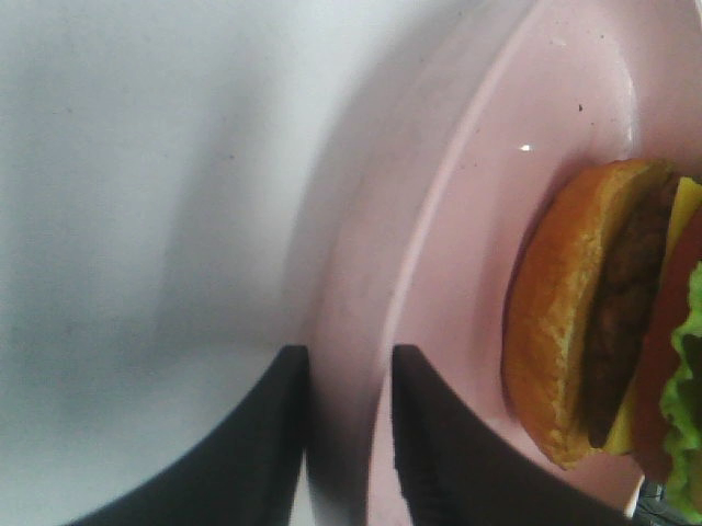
What move in the plane perpendicular to the gripper's axis makes the tool tip face the pink plate located at (461, 219) head-on in inches? Use signs: + is right and up.
Answer:
+1.2, +1.0
The pink plate located at (461, 219): how far in front of the fingers, along the direction the hand points in inches?
Answer:
1.4
Project the fingertip-to-golden-bun burger located at (614, 318) vector onto the approach axis: how long is it in inches?
Answer:
1.0
How much lateral travel brings the tool tip in line with the golden-bun burger located at (614, 318) in inches? Count right as positive.
Answer:
+2.7
